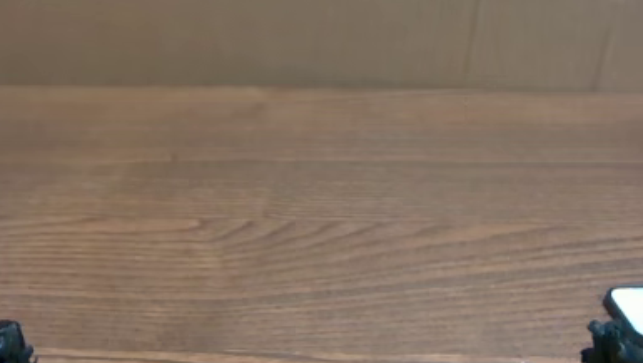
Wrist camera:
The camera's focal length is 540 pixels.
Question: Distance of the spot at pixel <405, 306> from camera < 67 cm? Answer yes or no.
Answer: yes

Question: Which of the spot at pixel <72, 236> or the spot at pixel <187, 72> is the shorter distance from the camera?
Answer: the spot at pixel <72, 236>

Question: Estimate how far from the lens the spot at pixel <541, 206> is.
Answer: 43 cm

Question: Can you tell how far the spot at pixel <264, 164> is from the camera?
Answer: 47 cm

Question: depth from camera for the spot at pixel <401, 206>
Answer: 42 cm

